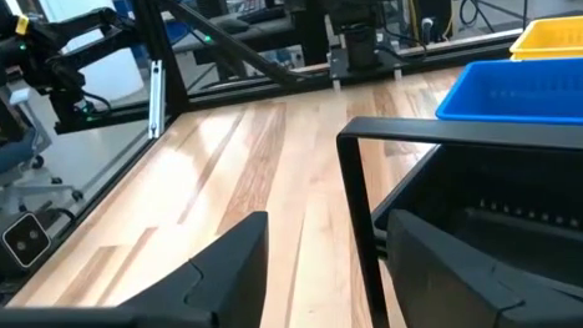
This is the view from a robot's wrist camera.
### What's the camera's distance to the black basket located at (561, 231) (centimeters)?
Approximately 22.6 centimeters.

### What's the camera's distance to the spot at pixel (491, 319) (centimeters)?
Approximately 6.2 centimeters.

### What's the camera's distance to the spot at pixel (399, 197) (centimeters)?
Approximately 20.3 centimeters.

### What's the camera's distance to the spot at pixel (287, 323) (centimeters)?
Approximately 28.3 centimeters.

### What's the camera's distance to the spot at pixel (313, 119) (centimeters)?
Approximately 60.9 centimeters.

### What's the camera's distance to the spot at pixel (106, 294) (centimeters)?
Approximately 35.2 centimeters.

